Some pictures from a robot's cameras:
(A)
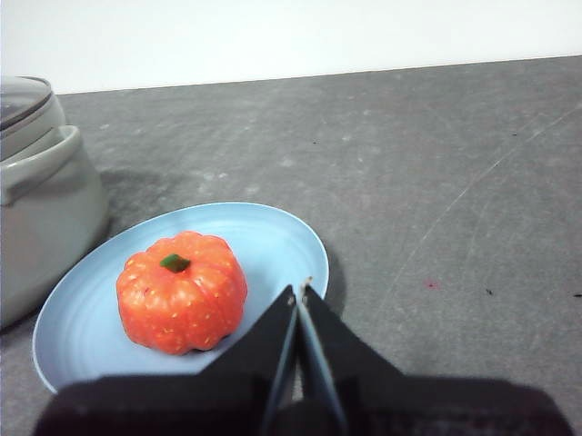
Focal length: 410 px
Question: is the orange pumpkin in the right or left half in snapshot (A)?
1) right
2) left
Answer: 2

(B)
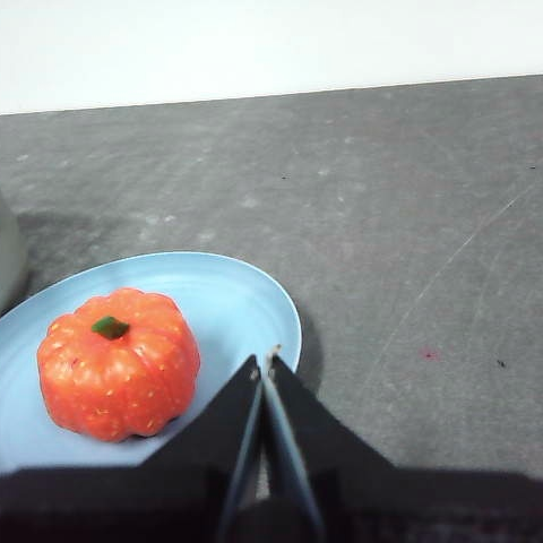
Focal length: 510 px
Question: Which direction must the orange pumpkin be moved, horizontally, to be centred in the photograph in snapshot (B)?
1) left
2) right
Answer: 2

